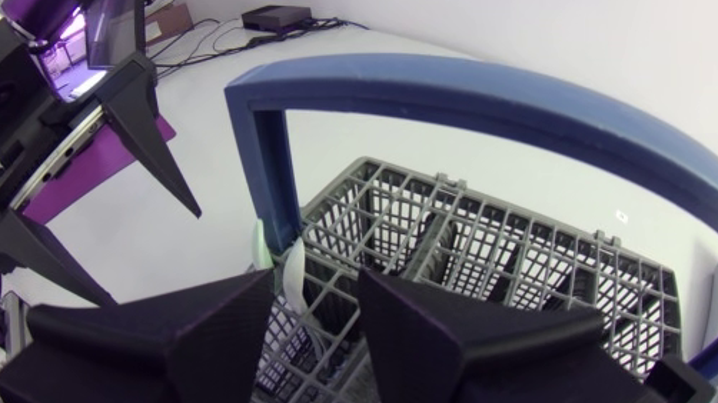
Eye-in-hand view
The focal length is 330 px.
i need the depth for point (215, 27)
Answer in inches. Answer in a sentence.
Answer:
The distance from the camera to point (215, 27) is 40.6 inches.
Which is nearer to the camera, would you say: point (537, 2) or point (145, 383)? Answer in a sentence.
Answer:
In the depth comparison of point (537, 2) and point (145, 383), the closer one is point (145, 383).
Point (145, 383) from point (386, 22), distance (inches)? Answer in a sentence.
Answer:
Taking depth into account, point (145, 383) and point (386, 22) are 33.6 inches apart.
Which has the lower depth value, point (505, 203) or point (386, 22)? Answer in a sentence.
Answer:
Of point (505, 203) and point (386, 22), the shallower in depth is point (505, 203).
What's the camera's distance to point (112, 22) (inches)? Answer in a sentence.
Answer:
From the lens, point (112, 22) is about 23.4 inches away.
